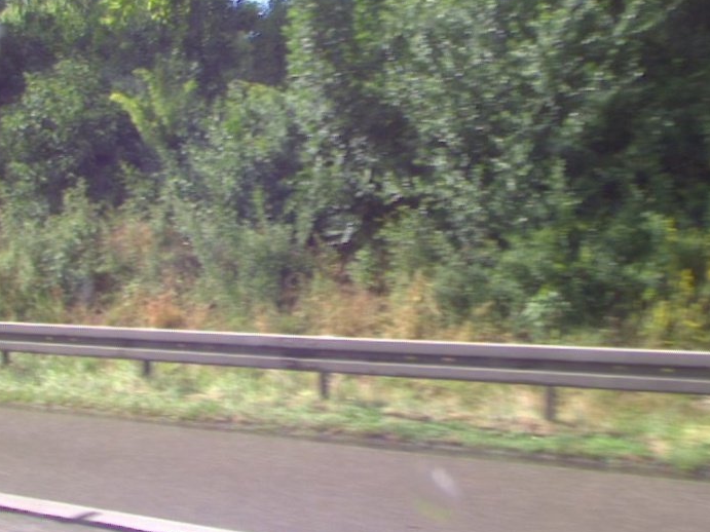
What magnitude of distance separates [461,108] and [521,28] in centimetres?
113

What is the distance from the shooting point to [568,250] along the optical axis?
11.6m

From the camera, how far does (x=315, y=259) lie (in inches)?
543

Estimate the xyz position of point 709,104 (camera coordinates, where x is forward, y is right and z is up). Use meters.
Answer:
(12.30, 4.04, 1.81)

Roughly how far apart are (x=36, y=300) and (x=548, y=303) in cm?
749

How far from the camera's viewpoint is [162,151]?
49.6 feet

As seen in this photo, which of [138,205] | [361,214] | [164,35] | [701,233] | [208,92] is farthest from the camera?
[164,35]

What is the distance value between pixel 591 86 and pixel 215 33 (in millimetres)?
9148

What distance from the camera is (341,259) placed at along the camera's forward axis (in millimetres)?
13993

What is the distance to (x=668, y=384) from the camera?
303 inches

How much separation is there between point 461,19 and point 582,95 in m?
1.99

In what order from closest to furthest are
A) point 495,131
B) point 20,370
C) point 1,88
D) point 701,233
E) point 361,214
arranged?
1. point 20,370
2. point 701,233
3. point 495,131
4. point 361,214
5. point 1,88

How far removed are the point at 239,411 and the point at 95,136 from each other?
8365mm

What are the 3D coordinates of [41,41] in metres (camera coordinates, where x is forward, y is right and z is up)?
(21.06, -6.78, 4.67)

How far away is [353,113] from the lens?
13731mm

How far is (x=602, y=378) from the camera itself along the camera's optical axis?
310 inches

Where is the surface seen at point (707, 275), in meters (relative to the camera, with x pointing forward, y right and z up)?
(11.33, 3.69, -0.09)

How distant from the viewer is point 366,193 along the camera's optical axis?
45.5 feet

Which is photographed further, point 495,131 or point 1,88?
point 1,88

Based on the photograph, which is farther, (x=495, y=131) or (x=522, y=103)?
(x=495, y=131)

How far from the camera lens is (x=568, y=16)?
11.6 meters

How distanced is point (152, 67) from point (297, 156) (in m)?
4.21
